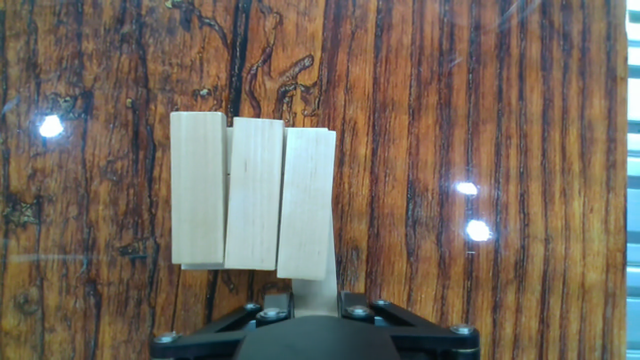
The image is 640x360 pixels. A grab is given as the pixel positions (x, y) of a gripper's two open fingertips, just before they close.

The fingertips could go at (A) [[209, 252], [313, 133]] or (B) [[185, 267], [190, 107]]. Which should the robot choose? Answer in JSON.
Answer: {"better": "B", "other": "too_narrow"}

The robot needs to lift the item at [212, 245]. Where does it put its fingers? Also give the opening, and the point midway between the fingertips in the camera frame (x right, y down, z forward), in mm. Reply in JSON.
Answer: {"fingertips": [[252, 271], [270, 114]], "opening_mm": 89, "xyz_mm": [-35, 10, 255]}

